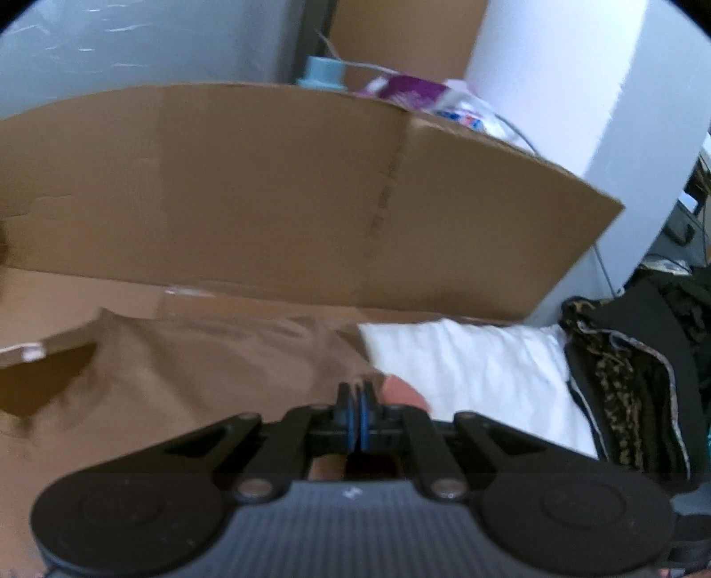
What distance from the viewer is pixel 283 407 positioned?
0.234 metres

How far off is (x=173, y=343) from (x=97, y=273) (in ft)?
0.619

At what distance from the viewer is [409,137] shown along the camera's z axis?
0.207 meters

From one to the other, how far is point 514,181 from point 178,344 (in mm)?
316

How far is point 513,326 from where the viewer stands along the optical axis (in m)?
0.373

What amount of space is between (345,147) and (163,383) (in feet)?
0.784

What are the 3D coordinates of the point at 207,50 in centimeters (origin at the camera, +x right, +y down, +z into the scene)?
(-13.2, -24.3, 20.8)

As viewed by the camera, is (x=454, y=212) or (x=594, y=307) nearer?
(x=454, y=212)

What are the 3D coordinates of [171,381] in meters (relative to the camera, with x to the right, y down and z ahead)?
(-0.143, 0.055, 0.229)

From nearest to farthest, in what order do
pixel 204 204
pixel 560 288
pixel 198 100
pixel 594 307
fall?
pixel 198 100, pixel 204 204, pixel 594 307, pixel 560 288

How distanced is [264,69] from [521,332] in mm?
414

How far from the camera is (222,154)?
0.240 metres

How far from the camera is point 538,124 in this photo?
311 mm

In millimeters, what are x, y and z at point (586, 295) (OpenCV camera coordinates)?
(335, -24, 376)

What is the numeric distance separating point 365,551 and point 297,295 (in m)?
0.321

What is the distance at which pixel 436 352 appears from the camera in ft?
1.036

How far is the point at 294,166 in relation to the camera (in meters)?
0.252

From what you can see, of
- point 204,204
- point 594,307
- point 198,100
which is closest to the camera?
point 198,100

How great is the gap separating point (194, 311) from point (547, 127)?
18.24 inches

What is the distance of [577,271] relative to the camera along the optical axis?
349 mm

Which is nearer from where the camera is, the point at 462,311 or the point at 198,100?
the point at 198,100

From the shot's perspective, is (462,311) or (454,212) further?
(462,311)

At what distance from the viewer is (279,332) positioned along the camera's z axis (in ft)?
0.947
